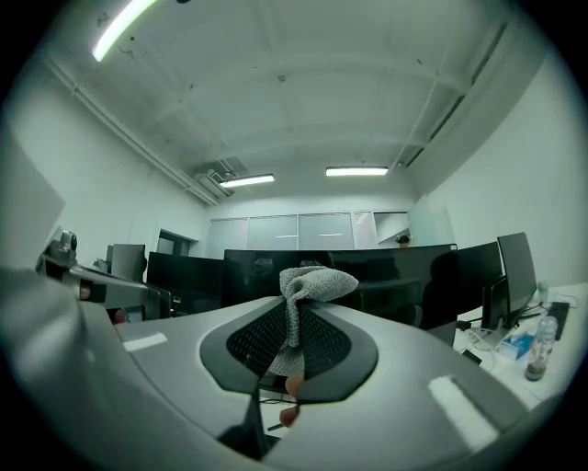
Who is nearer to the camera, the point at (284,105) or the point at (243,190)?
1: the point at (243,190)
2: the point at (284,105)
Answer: 2
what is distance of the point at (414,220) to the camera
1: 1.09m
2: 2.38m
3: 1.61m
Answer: 2
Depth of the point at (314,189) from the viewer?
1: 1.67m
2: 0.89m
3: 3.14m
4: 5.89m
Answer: 3
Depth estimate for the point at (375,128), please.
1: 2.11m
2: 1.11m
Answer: 1
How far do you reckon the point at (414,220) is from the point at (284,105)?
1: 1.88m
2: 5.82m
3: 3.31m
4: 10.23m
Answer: 3
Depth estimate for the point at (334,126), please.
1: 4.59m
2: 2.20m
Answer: 2
